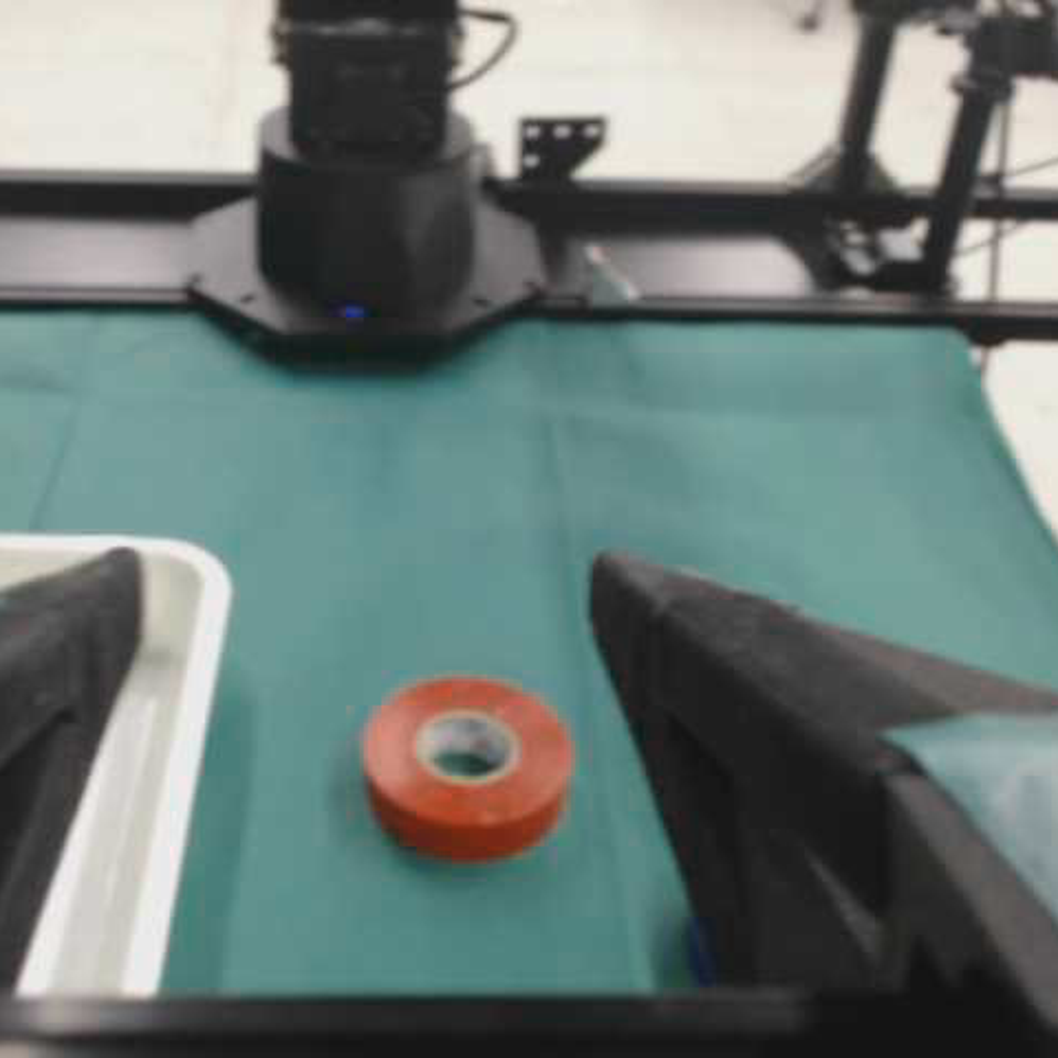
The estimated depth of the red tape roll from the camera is 523 mm.
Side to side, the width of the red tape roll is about 73 mm.
